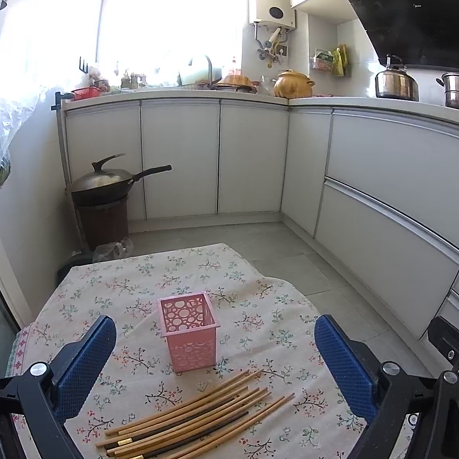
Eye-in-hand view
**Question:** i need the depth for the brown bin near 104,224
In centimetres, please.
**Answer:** Estimated at 99.4 centimetres.

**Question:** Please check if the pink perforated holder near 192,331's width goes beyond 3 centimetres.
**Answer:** Yep.

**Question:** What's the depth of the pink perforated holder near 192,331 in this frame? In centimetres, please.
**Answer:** It's 30.6 centimetres away.

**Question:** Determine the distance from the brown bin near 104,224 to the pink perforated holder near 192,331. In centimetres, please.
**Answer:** Somewhere around 85.3 centimetres.

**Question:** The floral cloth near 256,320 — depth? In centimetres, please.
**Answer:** I'd say 45.5 centimetres.

